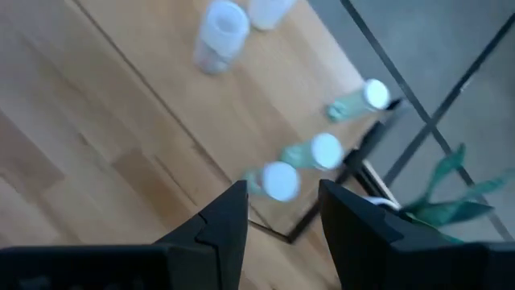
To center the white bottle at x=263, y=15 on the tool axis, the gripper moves 1.0 cm left and 8.4 cm up.
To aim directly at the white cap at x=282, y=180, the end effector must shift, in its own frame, down.
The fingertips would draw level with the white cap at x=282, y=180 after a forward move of 6.4 cm.
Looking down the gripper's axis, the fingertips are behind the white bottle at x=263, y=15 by 17.4 cm.
